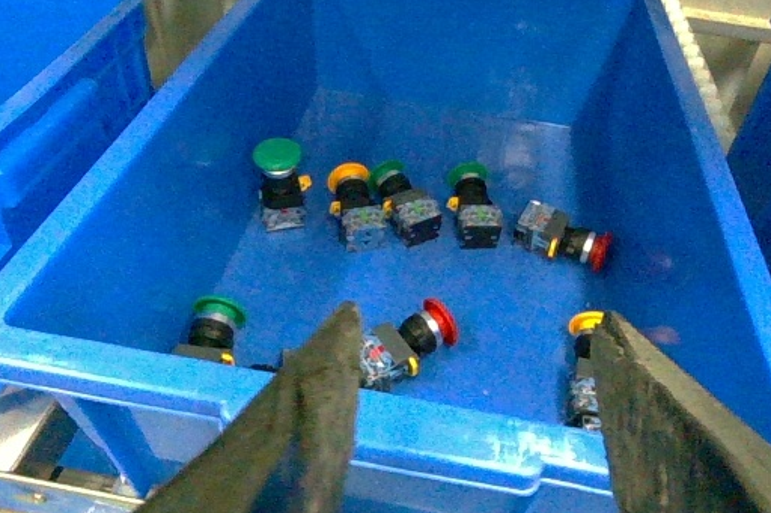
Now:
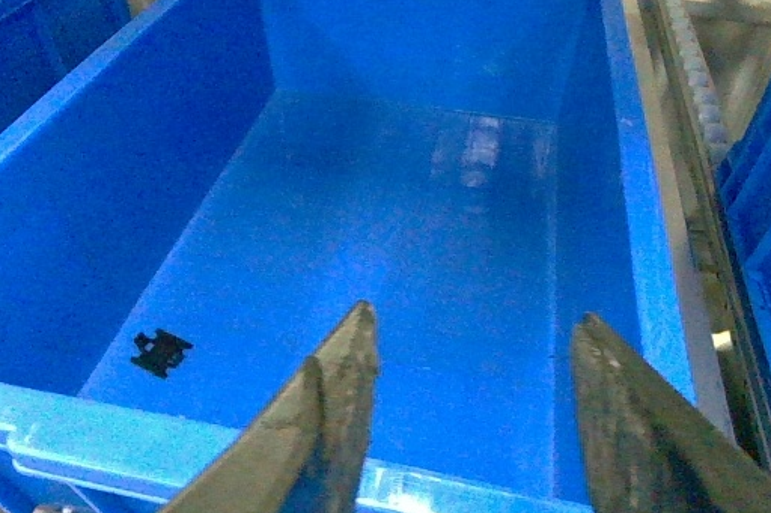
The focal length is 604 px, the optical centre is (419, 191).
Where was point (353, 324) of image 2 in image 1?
on the gripper
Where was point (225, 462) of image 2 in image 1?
on the gripper
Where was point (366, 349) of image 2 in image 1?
on the gripper
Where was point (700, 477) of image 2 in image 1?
on the gripper
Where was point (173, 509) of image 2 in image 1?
on the gripper
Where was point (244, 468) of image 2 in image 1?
on the gripper
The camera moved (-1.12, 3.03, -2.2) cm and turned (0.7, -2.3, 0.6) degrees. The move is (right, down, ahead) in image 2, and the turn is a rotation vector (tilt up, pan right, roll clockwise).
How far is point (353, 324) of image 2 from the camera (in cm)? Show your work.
In image 1: it moves with the camera, so can't triangulate
Depth ~ 9.0 cm
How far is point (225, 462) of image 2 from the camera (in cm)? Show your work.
In image 1: it moves with the camera, so can't triangulate
Depth ~ 6.7 cm
